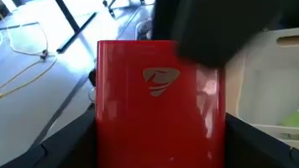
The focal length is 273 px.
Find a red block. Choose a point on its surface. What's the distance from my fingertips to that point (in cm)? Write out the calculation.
Where the fingertips would meet: pixel (155, 123), depth ≈ 11.0 cm
Red block: pixel (162, 123), depth ≈ 9.2 cm
Ahead = object depth − fingertip depth = 9.2 − 11.0 = -1.8 cm
Right of the fingertips ≈ 0.1 cm
Down from the fingertips ≈ -0.3 cm
Straight-line distance = √(ahead² + right² + down²) = √((-1.8)² + 0.1² + (-0.3)²) = 1.8 cm
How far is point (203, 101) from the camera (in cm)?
9.1
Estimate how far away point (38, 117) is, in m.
2.217
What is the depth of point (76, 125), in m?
0.090
